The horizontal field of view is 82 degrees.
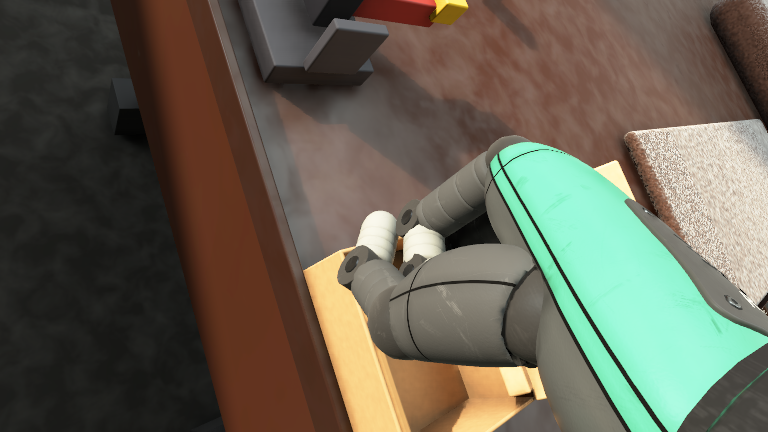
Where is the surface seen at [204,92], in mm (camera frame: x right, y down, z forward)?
(-155, -107, 385)

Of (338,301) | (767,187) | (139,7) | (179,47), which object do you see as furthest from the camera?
(767,187)

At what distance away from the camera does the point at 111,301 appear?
85.5 cm

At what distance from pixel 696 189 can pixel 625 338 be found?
85.0 centimetres

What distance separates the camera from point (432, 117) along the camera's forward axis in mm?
470

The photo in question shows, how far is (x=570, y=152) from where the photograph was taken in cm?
61.3

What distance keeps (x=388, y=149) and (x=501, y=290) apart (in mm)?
333

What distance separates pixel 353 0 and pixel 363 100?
0.314 ft

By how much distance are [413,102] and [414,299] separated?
1.233 feet

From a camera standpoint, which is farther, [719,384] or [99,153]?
[99,153]

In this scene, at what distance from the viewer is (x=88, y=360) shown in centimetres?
80.6

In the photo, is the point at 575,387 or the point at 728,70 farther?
the point at 728,70

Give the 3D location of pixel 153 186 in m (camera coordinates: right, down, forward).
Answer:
(-0.502, -0.064, 0.969)

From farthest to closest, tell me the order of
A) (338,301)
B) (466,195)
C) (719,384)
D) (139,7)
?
1. (139,7)
2. (338,301)
3. (466,195)
4. (719,384)

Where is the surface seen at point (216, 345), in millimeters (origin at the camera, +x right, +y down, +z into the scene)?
(-180, 139, 477)

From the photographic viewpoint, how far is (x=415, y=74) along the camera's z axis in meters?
0.478

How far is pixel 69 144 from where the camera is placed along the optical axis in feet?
2.966

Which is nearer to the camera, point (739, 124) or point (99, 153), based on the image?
point (99, 153)

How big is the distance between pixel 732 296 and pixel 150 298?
984 millimetres

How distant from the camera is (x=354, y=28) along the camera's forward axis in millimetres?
327

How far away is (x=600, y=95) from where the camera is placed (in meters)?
0.734

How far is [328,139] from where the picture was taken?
0.382 meters

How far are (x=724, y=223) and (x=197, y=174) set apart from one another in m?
0.857
